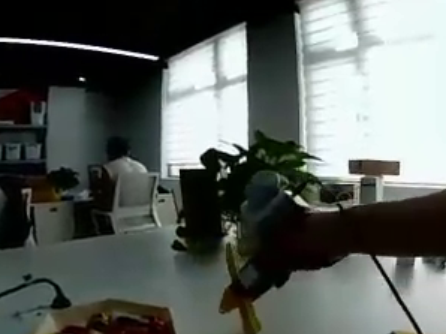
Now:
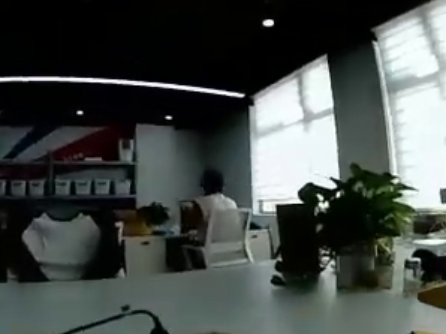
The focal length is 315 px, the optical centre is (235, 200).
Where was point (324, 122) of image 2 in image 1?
[236, 88]
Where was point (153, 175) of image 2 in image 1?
[63, 139]
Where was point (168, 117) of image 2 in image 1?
[81, 79]
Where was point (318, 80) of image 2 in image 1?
[234, 47]
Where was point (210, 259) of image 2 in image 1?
[117, 224]
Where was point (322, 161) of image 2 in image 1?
[231, 127]
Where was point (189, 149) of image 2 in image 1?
[99, 111]
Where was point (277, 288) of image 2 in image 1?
[178, 253]
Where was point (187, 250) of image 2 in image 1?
[95, 216]
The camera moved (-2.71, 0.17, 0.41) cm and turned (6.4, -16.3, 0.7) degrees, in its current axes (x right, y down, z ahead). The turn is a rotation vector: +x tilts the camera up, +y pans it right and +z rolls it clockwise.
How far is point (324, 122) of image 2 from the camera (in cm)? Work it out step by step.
Match in image 1: (236, 88)
Lens distortion: too large to triangulate
Depth ≈ 320.5 cm
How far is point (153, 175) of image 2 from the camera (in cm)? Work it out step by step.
Match in image 1: (63, 139)
Lens distortion: too large to triangulate
Depth ≈ 505.7 cm
